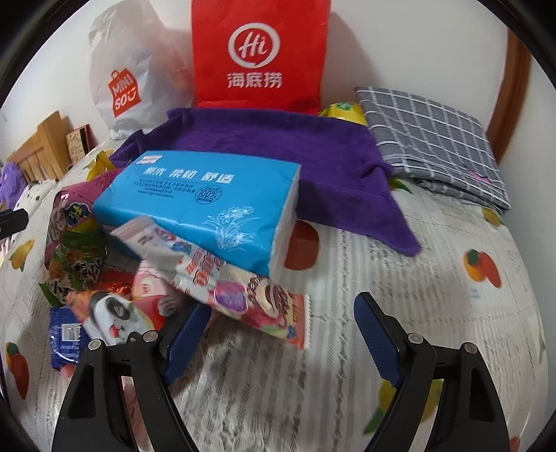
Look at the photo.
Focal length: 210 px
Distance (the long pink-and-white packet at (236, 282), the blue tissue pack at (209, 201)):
4.9 centimeters.
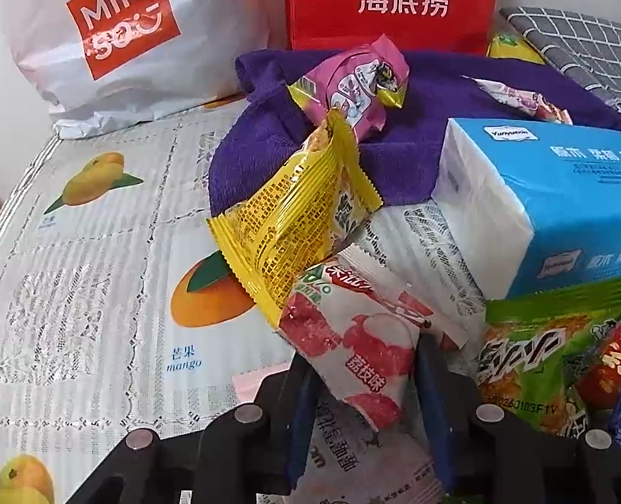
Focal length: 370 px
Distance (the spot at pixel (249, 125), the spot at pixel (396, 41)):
22.6 centimeters.
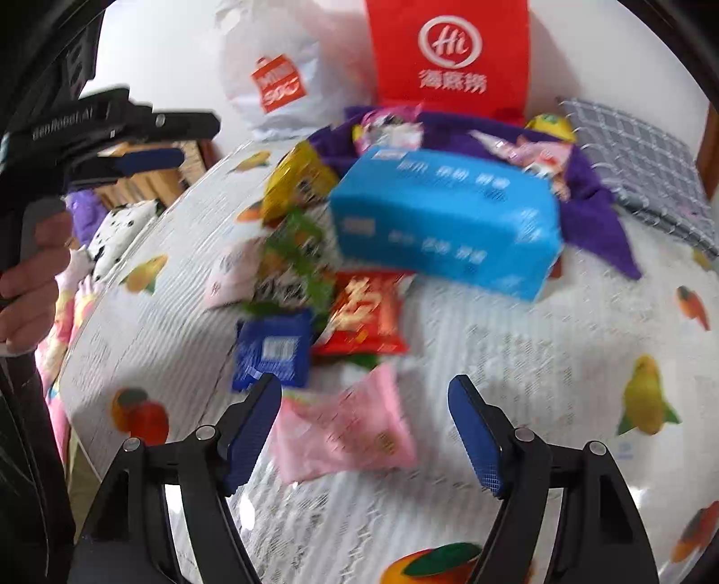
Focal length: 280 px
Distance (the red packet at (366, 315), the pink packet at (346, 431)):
6.6 centimeters.
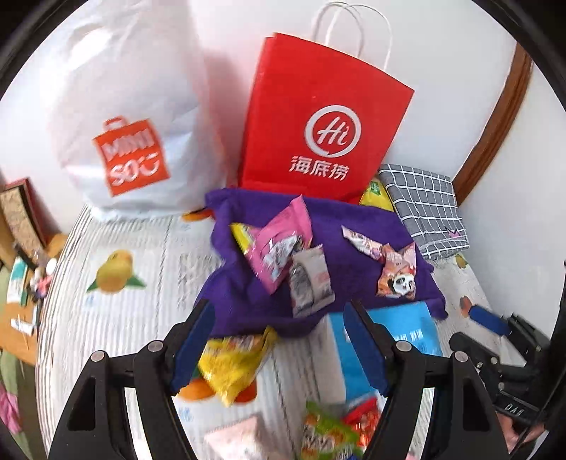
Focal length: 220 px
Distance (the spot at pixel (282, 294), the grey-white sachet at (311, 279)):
4.1 centimeters.
